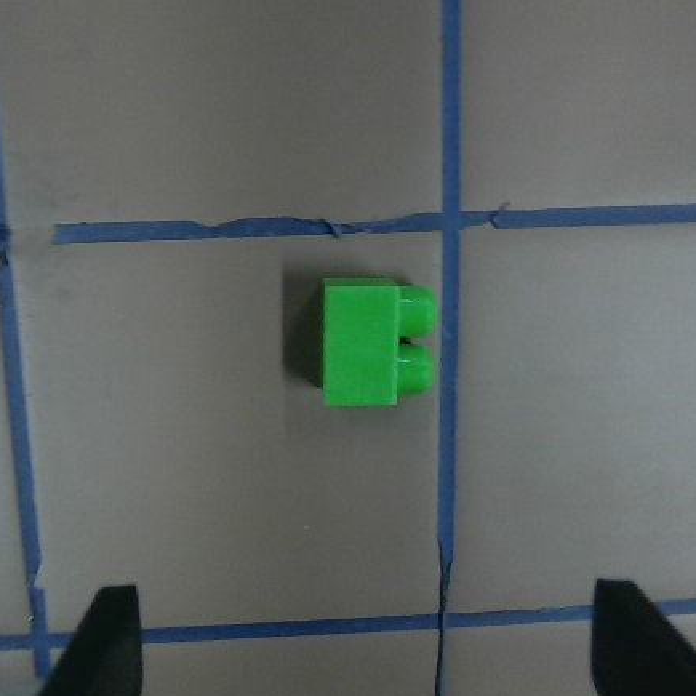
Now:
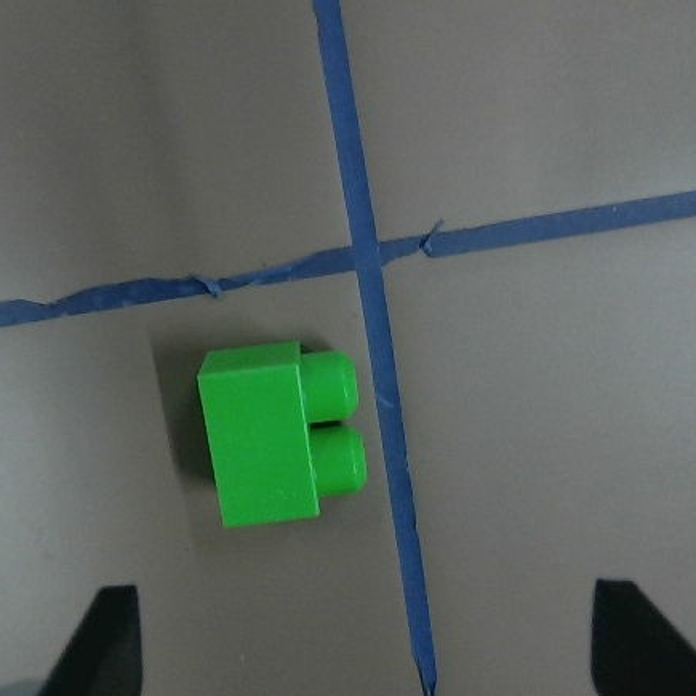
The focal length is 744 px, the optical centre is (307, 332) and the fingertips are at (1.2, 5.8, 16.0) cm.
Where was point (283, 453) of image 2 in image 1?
[378, 354]
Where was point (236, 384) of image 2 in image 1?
[351, 296]
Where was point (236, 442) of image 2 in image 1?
[344, 340]
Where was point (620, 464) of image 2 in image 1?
[610, 402]
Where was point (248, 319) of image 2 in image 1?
[357, 257]
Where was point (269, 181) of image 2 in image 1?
[390, 157]
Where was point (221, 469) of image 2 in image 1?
[330, 359]
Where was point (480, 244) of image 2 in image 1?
[533, 222]
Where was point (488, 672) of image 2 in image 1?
[492, 558]
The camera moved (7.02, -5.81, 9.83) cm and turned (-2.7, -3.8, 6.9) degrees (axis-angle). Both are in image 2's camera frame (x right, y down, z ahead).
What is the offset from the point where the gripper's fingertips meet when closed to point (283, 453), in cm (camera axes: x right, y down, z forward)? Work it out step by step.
Match in image 1: (378, 354)
Lens distortion: small
With the camera's turn undone = (378, 354) rotated by (2.7, 3.8, -6.9) degrees = (428, 307)
Disparity in y = 307 - 453 = -146 px
Pixels from centre = 307 - 332 = -25 px
Depth = (focal length * move down - pixels from centre * move ahead) / disparity = (744 * (-5.81) - (-25) * 9.83) / (-146) = (-4322.64 - (-245.75)) / (-146) = -4076.89 / (-146) = 27.9 cm
Right of the camera = (x - centre x) * depth / focal length = (283 - 307) * 27.9 / 744 = -0.9 cm
Down from the camera = (y - centre y) * depth / focal length = (453 - 332) * 27.9 / 744 = 4.5 cm
Offset = (right, down, depth) - fingertips = (-0.9, 4.5, 27.9) - (1.2, 5.8, 16.0) = (-2.1, -1.3, 11.9) cm
Would the fingertips close on that exact spot? no
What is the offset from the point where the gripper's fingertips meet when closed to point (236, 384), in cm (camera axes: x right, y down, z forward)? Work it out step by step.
Match in image 1: (351, 296)
Lens distortion: small
With the camera's turn undone = (351, 296) rotated by (2.7, 3.8, -6.9) degrees = (394, 252)
Disparity in x = 394 - 236 = 158 px
Pixels from centre = 394 - 307 = 87 px
Depth = (focal length * move right - pixels from centre * move ahead) / disparity = (744 * 7.02 - 87 * 9.83) / 158 = (5222.88 - 855.21) / 158 = 4367.67 / 158 = 27.6 cm
Right of the camera = (x - centre x) * depth / focal length = (236 - 307) * 27.6 / 744 = -2.6 cm
Down from the camera = (y - centre y) * depth / focal length = (384 - 332) * 27.6 / 744 = 1.9 cm
Offset = (right, down, depth) - fingertips = (-2.6, 1.9, 27.6) - (1.2, 5.8, 16.0) = (-3.8, -3.9, 11.6) cm
Would the fingertips close on that exact spot? no
